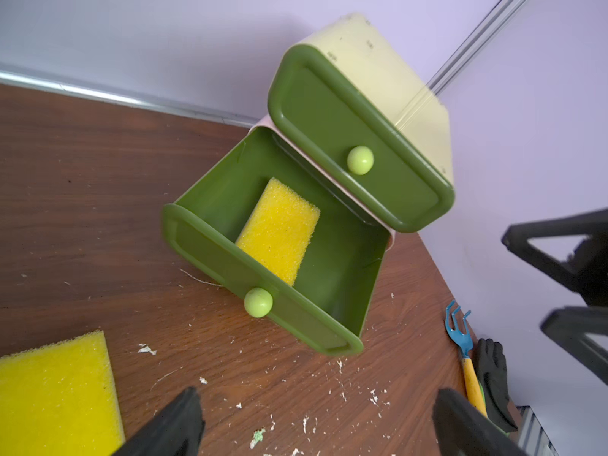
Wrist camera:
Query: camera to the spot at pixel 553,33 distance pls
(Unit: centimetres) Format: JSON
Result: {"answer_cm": 47.0}
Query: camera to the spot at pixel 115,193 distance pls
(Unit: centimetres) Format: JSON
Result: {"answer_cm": 30.8}
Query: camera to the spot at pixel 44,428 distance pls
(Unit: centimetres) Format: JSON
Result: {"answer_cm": 17.5}
